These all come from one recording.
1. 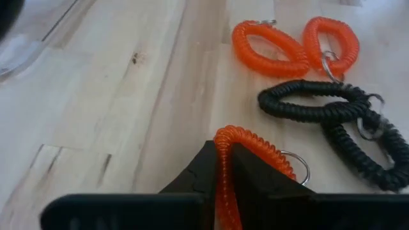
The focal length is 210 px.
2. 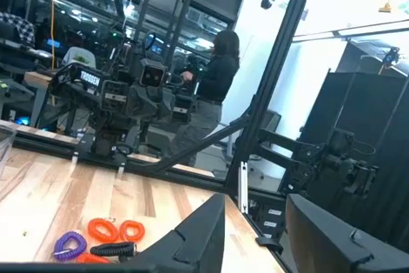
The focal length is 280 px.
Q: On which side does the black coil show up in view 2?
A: left
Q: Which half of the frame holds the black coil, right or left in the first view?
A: right
